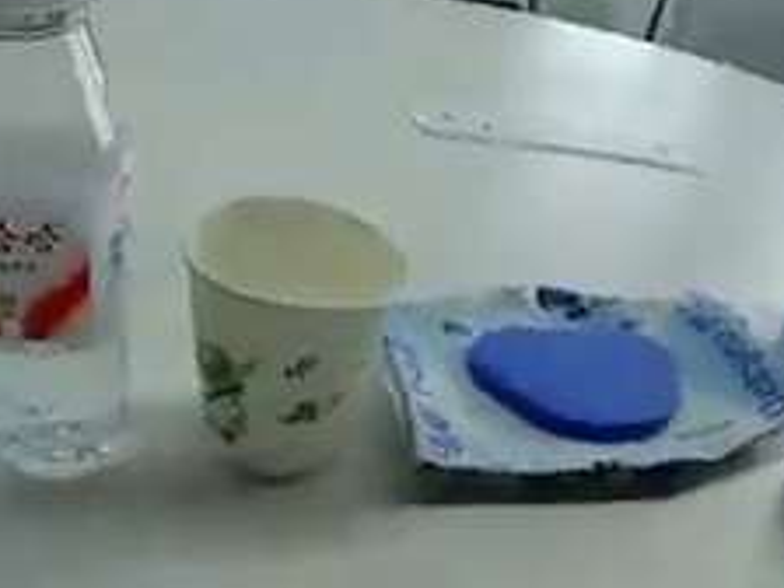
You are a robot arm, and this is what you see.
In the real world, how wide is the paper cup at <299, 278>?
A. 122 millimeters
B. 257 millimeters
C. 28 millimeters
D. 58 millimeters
D. 58 millimeters
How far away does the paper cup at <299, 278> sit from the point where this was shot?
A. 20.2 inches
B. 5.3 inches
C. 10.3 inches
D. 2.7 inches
C. 10.3 inches
